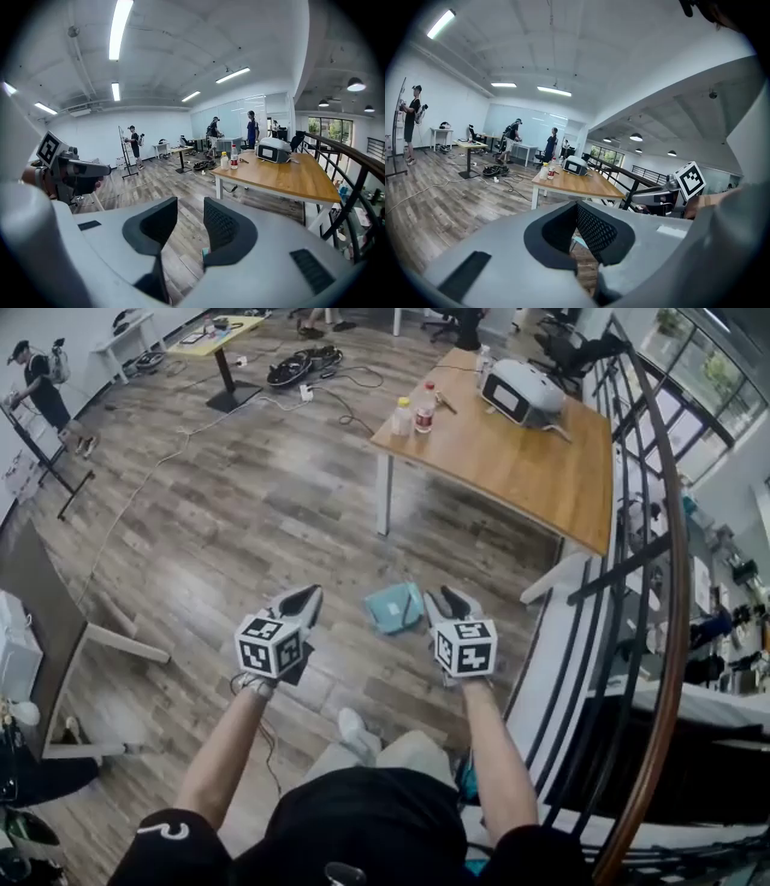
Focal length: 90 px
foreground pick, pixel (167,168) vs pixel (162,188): Pixel (162,188)
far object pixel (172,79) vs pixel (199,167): Pixel (172,79)
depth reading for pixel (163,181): 2.33 metres
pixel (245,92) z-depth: 3.05 metres
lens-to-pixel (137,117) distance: 4.24 metres
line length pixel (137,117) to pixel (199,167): 4.14 metres
